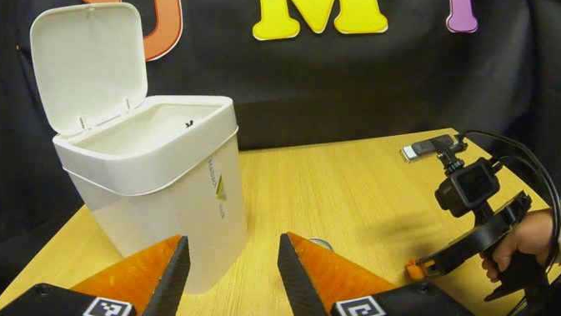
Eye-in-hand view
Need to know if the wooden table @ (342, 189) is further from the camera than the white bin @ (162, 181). Yes.
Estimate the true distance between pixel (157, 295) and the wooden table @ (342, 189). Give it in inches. Estimated: 19.8 inches.
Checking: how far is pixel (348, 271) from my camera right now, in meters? It's 0.109 meters away.
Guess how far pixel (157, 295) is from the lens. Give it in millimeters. Depth: 82 millimeters.
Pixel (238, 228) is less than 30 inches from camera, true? Yes.
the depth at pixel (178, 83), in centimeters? 60.4 centimeters or so.
